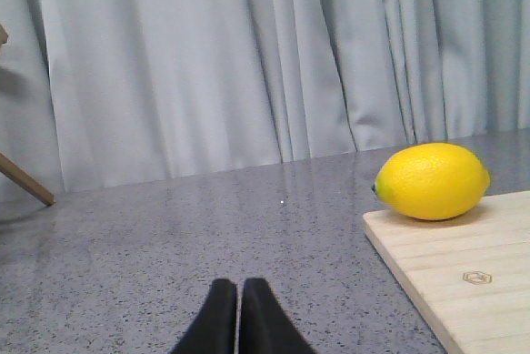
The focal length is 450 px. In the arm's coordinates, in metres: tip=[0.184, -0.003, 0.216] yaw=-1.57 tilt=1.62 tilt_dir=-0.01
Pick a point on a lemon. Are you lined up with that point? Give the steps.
Lemon: at (435, 180)
Where the gripper would land if it went straight down: below the image
Gap right in the image: about 0.151 m
Gap up in the image: about 0.233 m
Image right, in the arm's axes = (cos(yaw), sin(yaw)) = (cos(-1.57), sin(-1.57)) = (0.001, -1.000)
Image up, in the arm's axes = (-sin(yaw), cos(yaw)) = (1.000, 0.001)
Move = gap right * image right + gap up * image up = 0.151 * (0.001, -1.000) + 0.233 * (1.000, 0.001) = (0.233, -0.151) m
New position = tip + move = (0.184, -0.003) + (0.233, -0.151) = (0.417, -0.154) m
Length of the move = sqrt(0.233^2 + (-0.151)^2) = 0.278 m
Lined up (within 0.02 m)? 0.278 >= 0.02, so no
